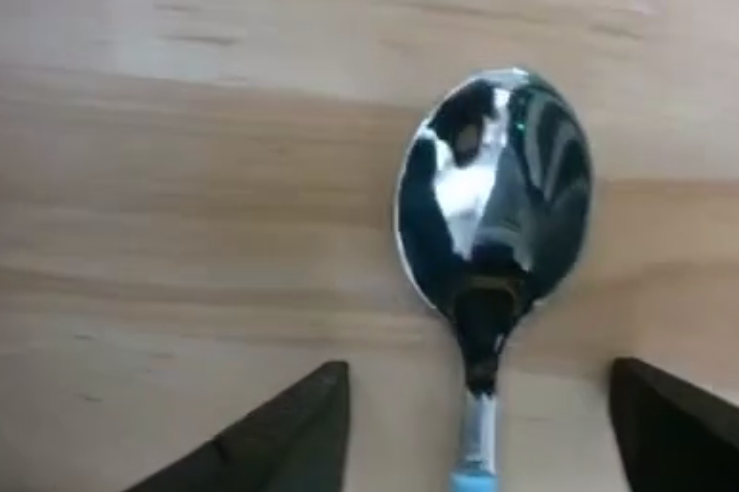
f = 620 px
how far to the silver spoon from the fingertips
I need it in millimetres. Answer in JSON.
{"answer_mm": 40}
